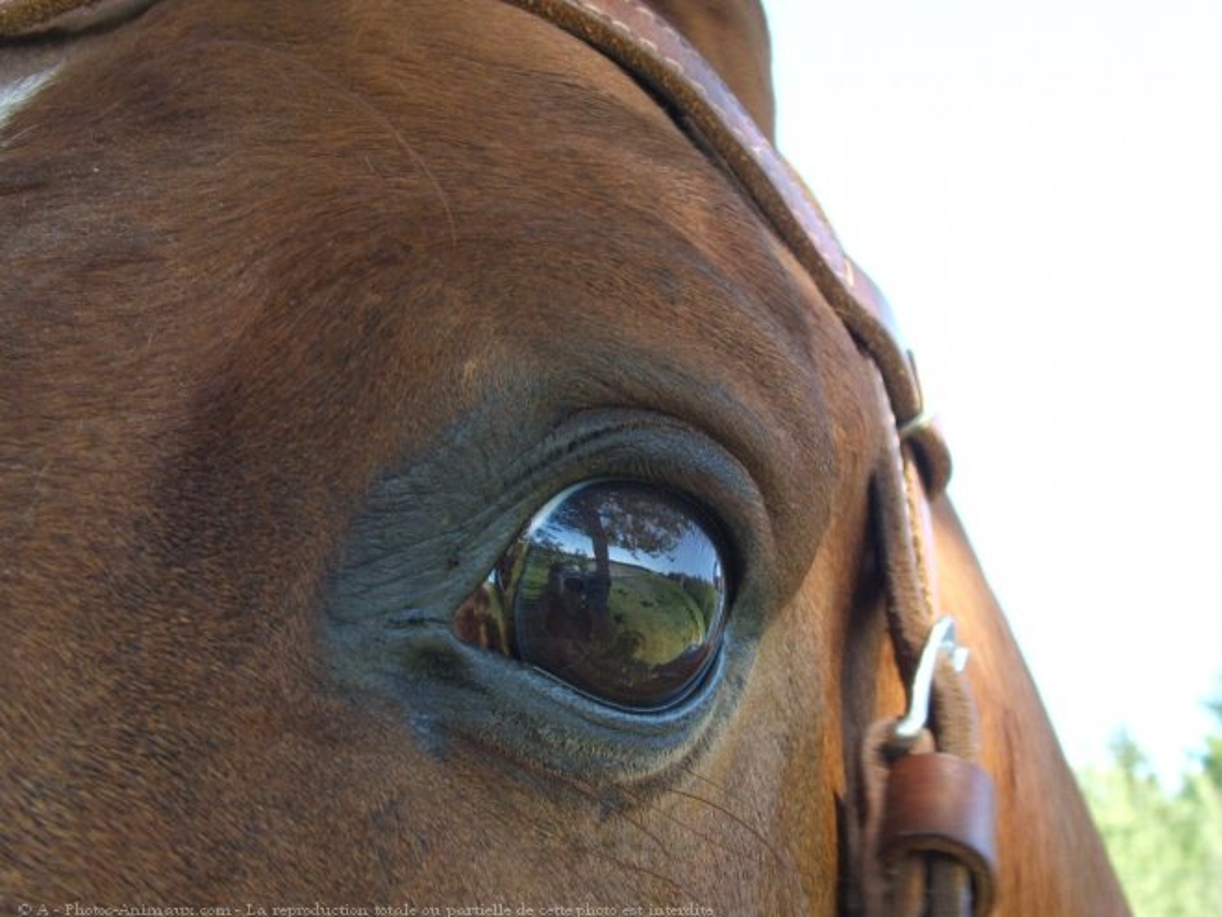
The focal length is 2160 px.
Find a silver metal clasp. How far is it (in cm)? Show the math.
Position in the image: (926, 678)
Opposite edges: (902, 743), (952, 619)
Span in the image = sqrt((952 - 902)**2 + (743 - 619)**2) = 134 px
Real span ~ 2.4 cm
Distance = focal length * real span / span in the image = 2160 * 2.4 / 134 = 38.7 cm
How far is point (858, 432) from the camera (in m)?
0.382
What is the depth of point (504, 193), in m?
0.345
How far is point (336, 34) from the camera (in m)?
0.357
